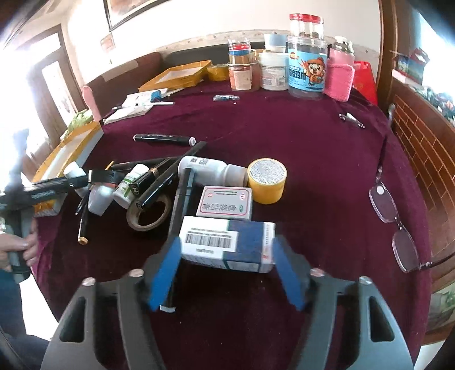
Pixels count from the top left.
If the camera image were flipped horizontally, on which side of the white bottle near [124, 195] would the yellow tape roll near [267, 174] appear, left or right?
Left

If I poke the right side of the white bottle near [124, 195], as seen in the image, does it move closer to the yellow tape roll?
No

